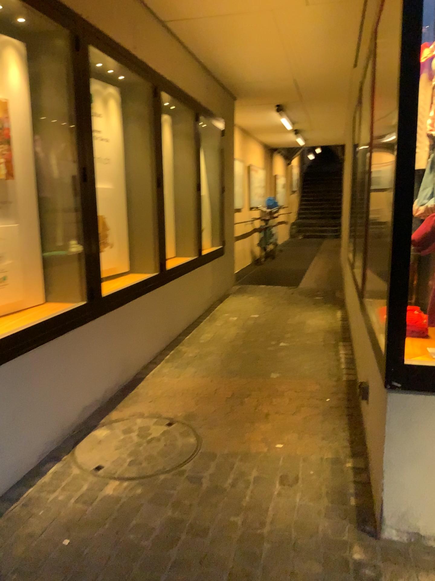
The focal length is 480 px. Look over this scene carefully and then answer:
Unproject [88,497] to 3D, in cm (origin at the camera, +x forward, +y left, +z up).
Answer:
(204, 54, -90)

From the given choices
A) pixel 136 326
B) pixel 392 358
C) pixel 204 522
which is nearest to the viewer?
pixel 392 358

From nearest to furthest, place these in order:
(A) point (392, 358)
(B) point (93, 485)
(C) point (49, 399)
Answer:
1. (A) point (392, 358)
2. (B) point (93, 485)
3. (C) point (49, 399)

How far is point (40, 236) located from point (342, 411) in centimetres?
204

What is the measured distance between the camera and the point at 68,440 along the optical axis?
2570 millimetres

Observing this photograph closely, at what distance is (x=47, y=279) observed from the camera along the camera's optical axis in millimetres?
2793

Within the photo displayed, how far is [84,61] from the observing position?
104 inches

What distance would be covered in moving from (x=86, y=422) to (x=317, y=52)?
3.75m

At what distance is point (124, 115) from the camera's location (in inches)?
146

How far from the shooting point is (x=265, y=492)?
6.80 ft

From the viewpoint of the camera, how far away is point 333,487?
2.10m

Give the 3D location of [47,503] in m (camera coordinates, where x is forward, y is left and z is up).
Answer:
(2.00, 0.70, -0.91)

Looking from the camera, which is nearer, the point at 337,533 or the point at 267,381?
the point at 337,533

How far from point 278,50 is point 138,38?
1.51 meters

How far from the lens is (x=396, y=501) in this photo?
174 cm

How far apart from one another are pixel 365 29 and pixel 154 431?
2461 mm

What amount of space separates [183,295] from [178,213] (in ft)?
2.66

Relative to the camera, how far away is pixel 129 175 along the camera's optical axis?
3791 millimetres

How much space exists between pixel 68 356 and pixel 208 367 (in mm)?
1259

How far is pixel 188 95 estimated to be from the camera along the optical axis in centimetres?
470

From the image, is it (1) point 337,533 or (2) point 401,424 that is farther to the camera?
(1) point 337,533

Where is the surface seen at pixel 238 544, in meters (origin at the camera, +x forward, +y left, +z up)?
(1.76, -0.08, -0.95)

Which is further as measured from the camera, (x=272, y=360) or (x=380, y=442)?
(x=272, y=360)
